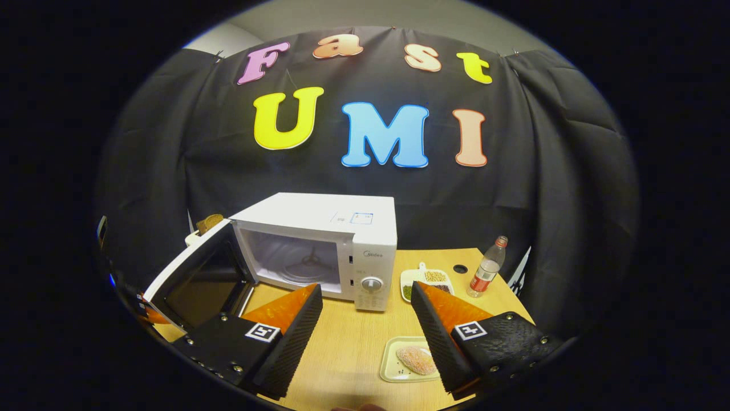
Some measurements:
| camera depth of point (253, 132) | 58.4 cm |
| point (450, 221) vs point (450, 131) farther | Point (450, 221) |
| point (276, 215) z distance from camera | 40.8 cm |
